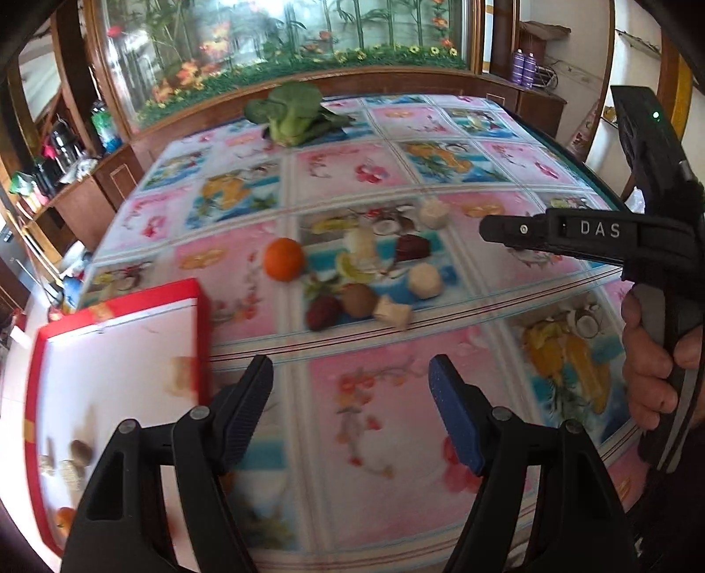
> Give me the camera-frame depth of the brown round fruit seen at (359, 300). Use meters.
0.174
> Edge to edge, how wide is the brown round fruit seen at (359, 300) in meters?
0.025
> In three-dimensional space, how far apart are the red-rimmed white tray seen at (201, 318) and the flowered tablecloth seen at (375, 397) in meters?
0.132
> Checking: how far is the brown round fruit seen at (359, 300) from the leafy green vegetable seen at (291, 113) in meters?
0.310
